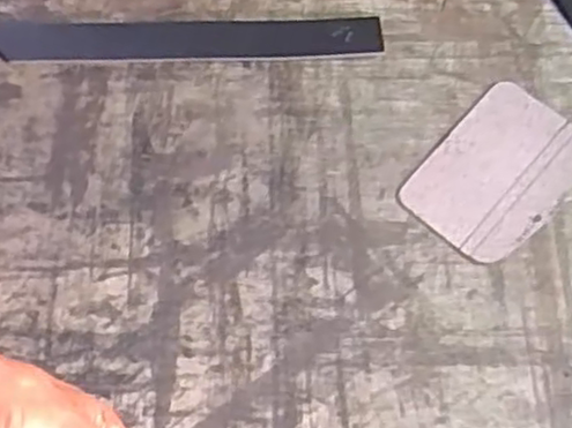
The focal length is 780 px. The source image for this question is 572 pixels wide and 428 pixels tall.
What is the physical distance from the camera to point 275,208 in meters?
0.527

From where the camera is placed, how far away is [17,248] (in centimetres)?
51.0

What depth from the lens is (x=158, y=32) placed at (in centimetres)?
57.6

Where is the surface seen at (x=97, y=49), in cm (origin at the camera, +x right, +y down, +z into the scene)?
(-13.9, -12.2, 56.9)

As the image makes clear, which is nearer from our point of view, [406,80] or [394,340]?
[394,340]

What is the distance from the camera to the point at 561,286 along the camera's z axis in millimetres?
512

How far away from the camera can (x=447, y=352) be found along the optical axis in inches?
19.36

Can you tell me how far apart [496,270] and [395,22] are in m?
0.202

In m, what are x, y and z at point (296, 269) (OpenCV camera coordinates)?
(0.007, 0.036, 0.509)

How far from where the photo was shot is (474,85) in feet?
1.867

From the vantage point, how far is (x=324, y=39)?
0.577 m

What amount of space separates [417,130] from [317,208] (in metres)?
0.092

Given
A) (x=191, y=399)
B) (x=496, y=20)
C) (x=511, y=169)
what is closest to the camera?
(x=191, y=399)

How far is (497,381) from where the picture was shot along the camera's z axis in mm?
487

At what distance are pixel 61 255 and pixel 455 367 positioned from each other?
0.263m

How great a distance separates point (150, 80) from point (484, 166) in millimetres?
243

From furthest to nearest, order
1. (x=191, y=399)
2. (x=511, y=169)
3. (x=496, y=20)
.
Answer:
(x=496, y=20), (x=511, y=169), (x=191, y=399)

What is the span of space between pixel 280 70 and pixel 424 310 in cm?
20.0

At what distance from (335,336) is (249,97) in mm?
183

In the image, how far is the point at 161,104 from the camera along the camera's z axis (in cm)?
55.2

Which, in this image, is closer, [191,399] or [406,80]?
[191,399]

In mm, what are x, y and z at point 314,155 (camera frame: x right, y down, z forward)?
(20, -41, 542)

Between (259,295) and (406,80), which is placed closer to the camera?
(259,295)
